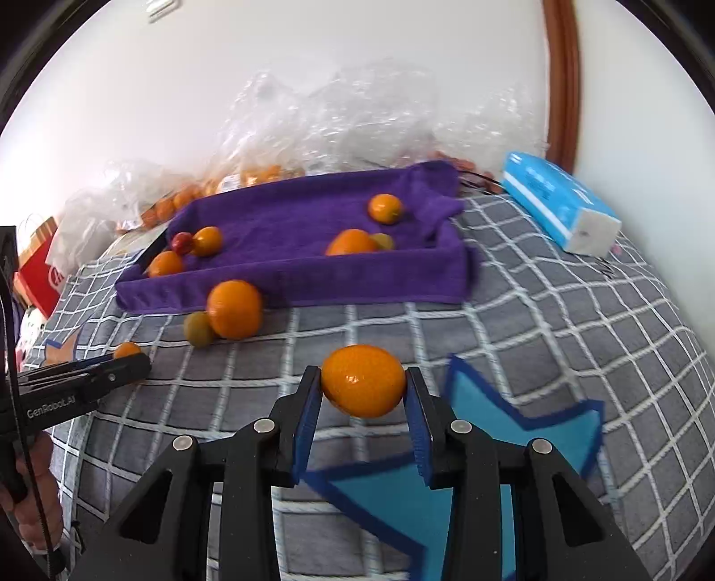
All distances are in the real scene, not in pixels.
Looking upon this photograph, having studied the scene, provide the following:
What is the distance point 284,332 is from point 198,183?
0.442 m

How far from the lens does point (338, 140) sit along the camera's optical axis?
1.115ft

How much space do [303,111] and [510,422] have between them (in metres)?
0.485

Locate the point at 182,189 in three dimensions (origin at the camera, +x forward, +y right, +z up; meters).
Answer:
(0.415, -0.349, 0.223)

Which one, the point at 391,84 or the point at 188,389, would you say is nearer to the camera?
the point at 188,389

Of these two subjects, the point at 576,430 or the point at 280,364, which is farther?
the point at 280,364

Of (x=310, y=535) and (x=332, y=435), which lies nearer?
(x=310, y=535)

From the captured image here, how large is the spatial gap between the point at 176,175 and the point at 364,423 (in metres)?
0.527

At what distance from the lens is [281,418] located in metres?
0.081

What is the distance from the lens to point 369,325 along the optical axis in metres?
0.184

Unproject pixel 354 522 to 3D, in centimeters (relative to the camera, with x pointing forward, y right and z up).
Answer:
(9.1, -0.4, -9.4)

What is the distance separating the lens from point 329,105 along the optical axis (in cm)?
31.8

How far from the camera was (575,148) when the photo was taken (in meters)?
0.370

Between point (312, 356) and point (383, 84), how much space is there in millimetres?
313

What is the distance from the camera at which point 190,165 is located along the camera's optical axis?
0.443 metres

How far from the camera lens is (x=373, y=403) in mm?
100

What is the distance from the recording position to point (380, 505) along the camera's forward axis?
0.318 feet

